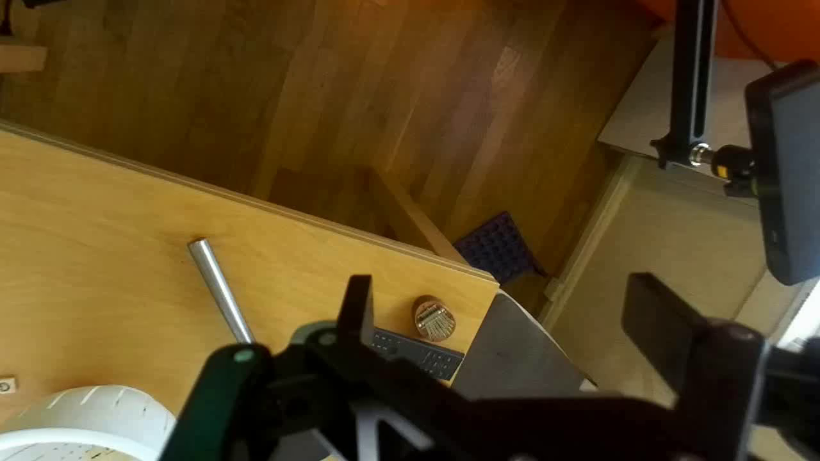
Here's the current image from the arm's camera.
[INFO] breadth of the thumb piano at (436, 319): 45 millimeters.
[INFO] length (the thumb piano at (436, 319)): 66 millimeters.
